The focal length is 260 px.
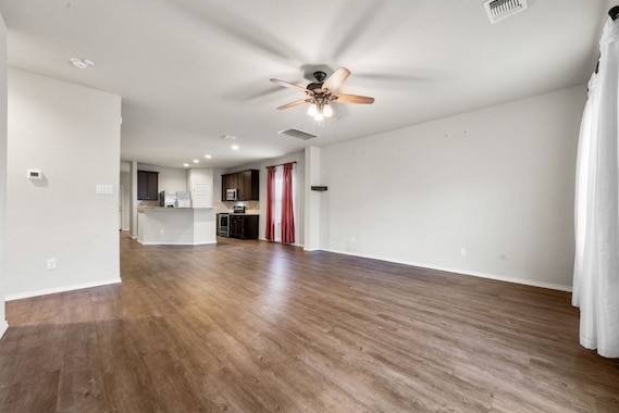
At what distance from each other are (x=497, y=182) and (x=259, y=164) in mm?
7150

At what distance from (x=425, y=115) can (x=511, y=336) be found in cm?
336

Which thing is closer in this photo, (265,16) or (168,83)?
(265,16)

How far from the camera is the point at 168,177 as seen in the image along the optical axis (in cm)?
1033

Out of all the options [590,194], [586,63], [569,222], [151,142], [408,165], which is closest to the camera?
[590,194]

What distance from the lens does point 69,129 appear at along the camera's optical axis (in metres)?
3.34

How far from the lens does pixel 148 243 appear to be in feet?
24.0

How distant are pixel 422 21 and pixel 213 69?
2.13 metres

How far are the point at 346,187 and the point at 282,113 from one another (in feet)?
8.12

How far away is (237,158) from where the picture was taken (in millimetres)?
8346

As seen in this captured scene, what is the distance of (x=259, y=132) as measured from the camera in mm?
5334

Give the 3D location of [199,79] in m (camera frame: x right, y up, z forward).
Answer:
(-1.29, 1.51, 3.16)

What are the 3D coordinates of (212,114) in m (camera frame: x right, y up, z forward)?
(-1.58, 1.52, 4.38)

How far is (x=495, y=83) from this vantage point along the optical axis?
10.0ft

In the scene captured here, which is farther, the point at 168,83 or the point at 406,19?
the point at 168,83

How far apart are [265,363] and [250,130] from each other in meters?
4.42

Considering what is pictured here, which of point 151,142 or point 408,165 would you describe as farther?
point 151,142

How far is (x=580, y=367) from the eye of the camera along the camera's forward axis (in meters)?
1.67

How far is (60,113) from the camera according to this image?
10.8 feet

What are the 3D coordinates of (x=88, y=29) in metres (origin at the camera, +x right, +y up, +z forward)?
(-1.87, 1.51, 2.31)

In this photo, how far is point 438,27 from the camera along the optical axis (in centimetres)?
213

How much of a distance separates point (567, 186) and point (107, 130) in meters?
6.08

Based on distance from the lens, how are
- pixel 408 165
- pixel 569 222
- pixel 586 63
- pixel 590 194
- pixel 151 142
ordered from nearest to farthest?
pixel 590 194 < pixel 586 63 < pixel 569 222 < pixel 408 165 < pixel 151 142
